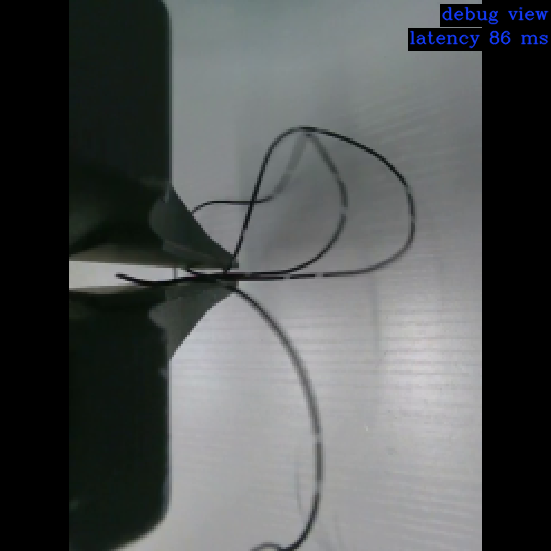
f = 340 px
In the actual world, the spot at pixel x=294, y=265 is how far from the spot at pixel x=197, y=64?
11.6 centimeters
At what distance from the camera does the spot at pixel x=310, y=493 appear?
15.3 centimeters
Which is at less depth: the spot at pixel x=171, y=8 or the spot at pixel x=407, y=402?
The spot at pixel x=407, y=402
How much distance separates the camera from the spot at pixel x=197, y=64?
17.2 centimeters
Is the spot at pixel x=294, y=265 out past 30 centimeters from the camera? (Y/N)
N
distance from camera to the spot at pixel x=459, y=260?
12.3 centimeters
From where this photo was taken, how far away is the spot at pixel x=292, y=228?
15.2 centimeters
